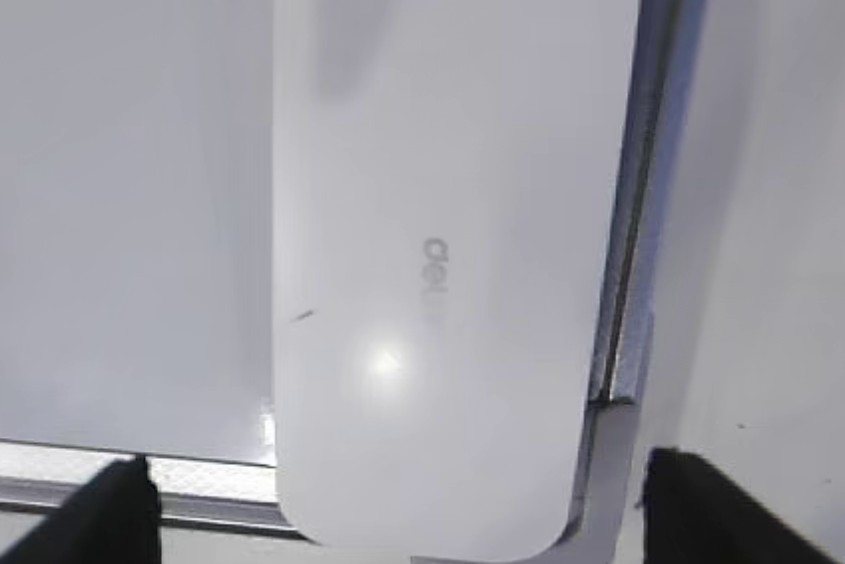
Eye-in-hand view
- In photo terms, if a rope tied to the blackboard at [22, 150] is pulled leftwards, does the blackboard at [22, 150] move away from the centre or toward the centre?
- Away from the centre.
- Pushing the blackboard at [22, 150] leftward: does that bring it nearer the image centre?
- No.
